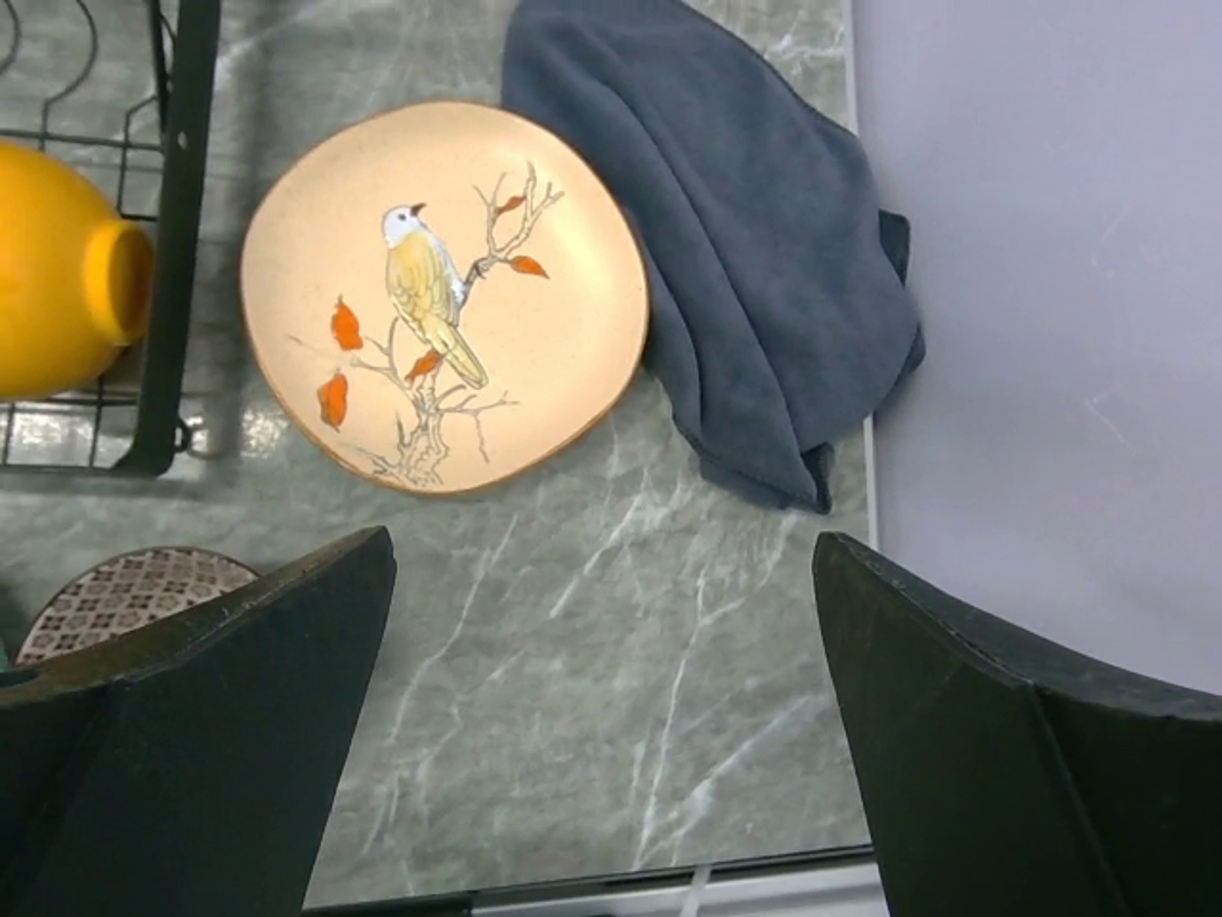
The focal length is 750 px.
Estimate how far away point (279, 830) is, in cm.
10.3
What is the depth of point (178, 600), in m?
0.323
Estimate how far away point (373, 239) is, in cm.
39.3
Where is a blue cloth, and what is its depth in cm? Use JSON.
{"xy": [783, 314], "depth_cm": 42.2}
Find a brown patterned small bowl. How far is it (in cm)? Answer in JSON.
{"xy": [138, 587], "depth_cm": 31.8}
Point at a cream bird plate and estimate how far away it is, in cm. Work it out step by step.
Pixel: (447, 304)
Opposite edges: (269, 382), (616, 208)
Span in pixels = √((616 − 269)² + (382 − 208)²) = 388 px
True span ≈ 19.7 cm
Depth = focal length × true span / span in pixels = 750 × 19.7 / 388 = 38.1 cm
